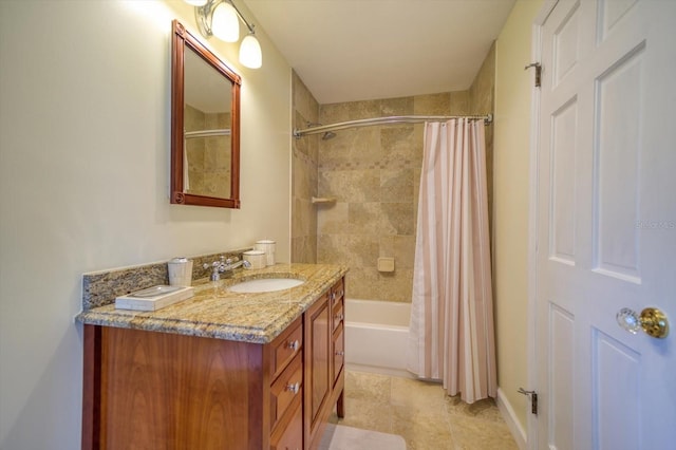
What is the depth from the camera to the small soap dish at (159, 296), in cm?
82.7
